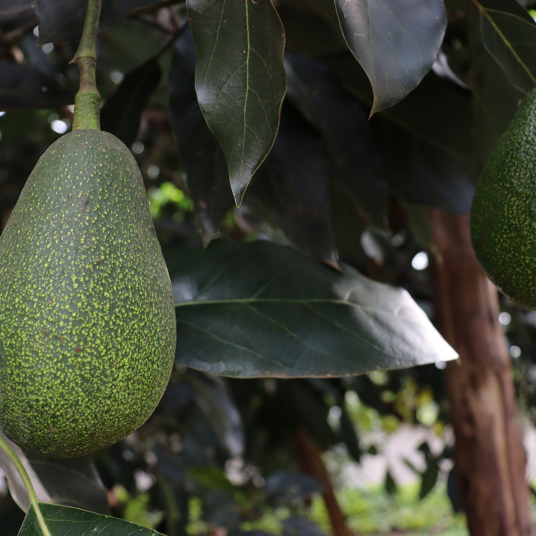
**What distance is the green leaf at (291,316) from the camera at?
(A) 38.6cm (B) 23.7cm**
A

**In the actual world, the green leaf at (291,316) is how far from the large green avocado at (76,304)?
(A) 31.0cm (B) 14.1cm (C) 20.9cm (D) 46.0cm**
B

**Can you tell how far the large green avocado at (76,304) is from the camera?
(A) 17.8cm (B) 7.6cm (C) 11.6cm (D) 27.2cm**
D

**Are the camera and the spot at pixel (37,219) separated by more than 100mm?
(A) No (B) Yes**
B

